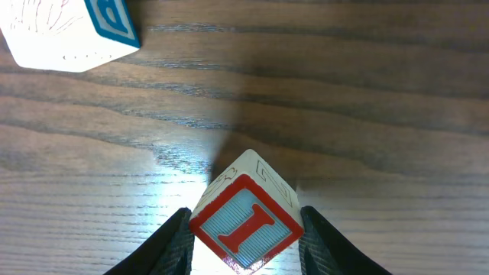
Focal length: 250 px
**Question:** In gripper coordinates, how is the block at pixel (245, 218) offset from the fingertips (mm)? Just the number. Positive means right and up and forward.
**Answer:** (1, 13, -9)

